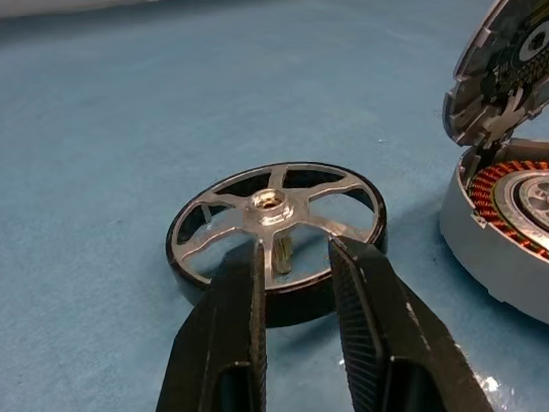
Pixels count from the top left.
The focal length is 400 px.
Find the depth of the point at (162, 321).
5.7 inches
How much distance separates the camera from the point at (486, 369)?
5.4 inches
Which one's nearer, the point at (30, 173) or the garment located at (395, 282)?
I can't spot any garment.
I need to know: is the spoked rotor located at (277, 229) over 9 inches from the camera? Write 1 for yes and 0 for no.
0
